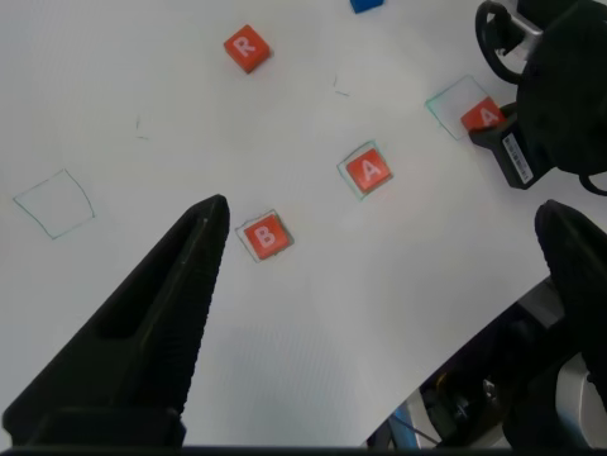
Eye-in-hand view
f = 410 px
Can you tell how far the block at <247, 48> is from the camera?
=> Roughly 0.367 m
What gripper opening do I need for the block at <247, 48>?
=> Roughly 0.031 m
